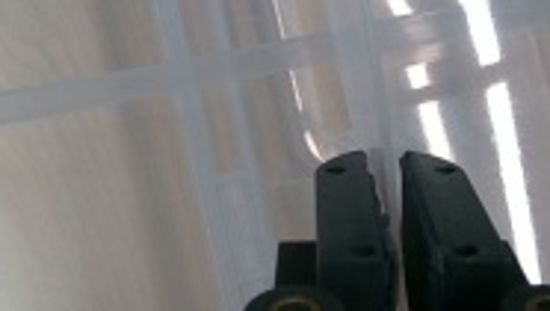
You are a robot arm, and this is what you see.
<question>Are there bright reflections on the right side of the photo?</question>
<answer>Yes, there are bright white reflections on the right side.</answer>
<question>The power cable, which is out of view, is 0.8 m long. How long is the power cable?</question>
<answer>0.8 m</answer>
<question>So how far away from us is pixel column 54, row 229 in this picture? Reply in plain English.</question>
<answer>Close to 269 millimeters.</answer>
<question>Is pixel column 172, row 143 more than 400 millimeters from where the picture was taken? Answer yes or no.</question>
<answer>no</answer>
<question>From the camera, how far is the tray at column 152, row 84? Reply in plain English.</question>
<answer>Estimated at 274 millimeters.</answer>
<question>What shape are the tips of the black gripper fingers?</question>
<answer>The tips are rounded.</answer>
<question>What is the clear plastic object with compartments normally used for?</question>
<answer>Storing and sorting small items</answer>
